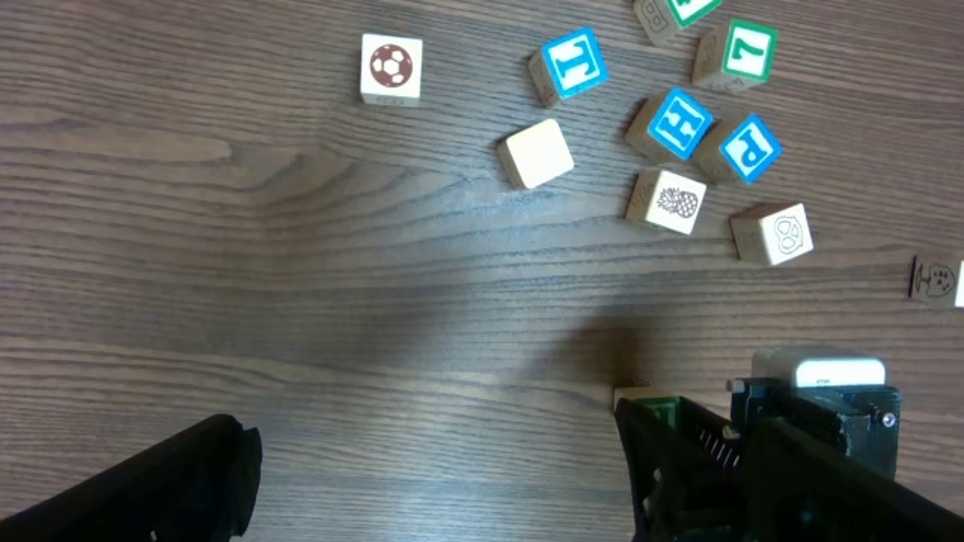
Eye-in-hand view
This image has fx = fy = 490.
### Does the plain pale cube at x=533, y=151 lie more than 0.02 m from the gripper's line of approach? Yes or no?
Yes

### Does the pale patterned cube at x=668, y=194 need to be pushed right or left to be horizontally centred in the photo?
Left

### After a forward step of 0.3 m, would the gripper's fingertips sit short of the plain pale cube at x=533, y=151? Yes or no?
No

